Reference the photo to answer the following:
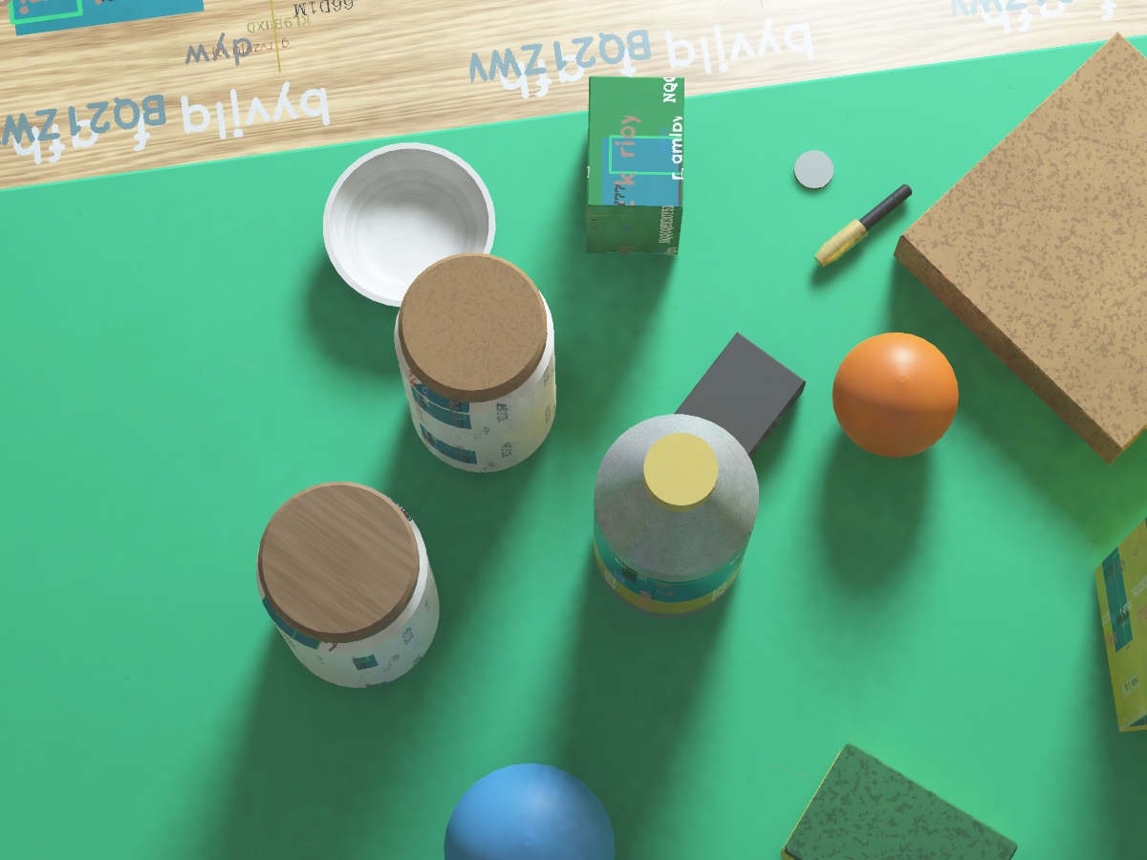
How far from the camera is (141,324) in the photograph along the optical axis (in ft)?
4.230

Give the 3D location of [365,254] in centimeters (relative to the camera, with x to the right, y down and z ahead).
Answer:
(-9.7, -8.2, 129.2)

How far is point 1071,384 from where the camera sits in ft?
4.097

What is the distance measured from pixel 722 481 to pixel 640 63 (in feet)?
3.170

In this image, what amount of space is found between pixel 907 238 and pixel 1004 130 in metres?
0.088

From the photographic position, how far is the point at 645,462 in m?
1.112

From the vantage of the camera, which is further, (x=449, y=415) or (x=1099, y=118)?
(x=1099, y=118)

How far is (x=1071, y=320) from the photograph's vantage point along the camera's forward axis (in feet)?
4.120

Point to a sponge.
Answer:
(887,819)

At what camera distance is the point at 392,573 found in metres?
1.132

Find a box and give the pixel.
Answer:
(1057, 249)

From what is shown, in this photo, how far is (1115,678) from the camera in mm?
1238

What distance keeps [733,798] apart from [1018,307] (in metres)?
0.257

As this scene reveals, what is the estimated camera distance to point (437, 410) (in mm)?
1168

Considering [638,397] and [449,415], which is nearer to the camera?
[449,415]

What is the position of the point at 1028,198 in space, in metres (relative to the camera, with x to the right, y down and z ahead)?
(0.209, -0.106, 1.269)

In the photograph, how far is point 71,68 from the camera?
6.741ft

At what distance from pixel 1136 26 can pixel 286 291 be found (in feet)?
3.204

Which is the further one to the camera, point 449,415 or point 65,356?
point 65,356
